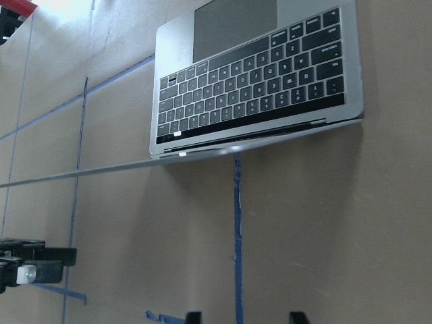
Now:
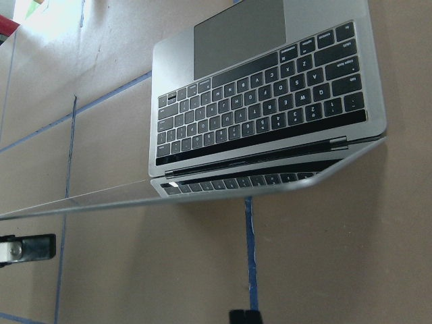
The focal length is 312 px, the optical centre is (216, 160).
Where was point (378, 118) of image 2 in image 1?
[355, 101]
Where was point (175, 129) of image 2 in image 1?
[174, 109]
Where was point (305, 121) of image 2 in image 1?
[290, 103]
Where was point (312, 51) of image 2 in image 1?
[300, 36]
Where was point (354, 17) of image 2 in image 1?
[339, 3]
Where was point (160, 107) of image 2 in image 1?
[161, 89]
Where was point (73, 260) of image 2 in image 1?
[82, 231]
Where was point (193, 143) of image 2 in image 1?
[190, 123]
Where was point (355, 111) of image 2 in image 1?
[335, 94]
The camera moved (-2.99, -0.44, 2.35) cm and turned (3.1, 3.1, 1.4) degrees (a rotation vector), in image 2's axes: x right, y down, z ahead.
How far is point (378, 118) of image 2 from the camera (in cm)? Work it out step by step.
In image 1: (355, 101)
Lens distortion: small
Without the rotation = (355, 101) rotated by (-3.1, -3.1, -1.4) degrees = (333, 116)
Shift in x = 333 - 378 = -45 px
Pixels from centre = 333 - 216 = 117 px
Depth = (focal length * move right - pixels from centre * move ahead) / shift = (312 * (-2.99) - 117 * 2.35) / (-45) = (-932.88 - 274.95) / (-45) = -1207.83 / (-45) = 26.8 cm
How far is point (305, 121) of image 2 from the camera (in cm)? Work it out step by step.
In image 1: (290, 103)
Lens distortion: small
Without the rotation = (290, 103) rotated by (-3.1, -3.1, -1.4) degrees = (271, 119)
Shift in x = 271 - 305 = -34 px
Pixels from centre = 271 - 216 = 55 px
Depth = (focal length * move right - pixels from centre * move ahead) / shift = (312 * (-2.99) - 55 * 2.35) / (-34) = (-932.88 - 129.25) / (-34) = -1062.13 / (-34) = 31.2 cm
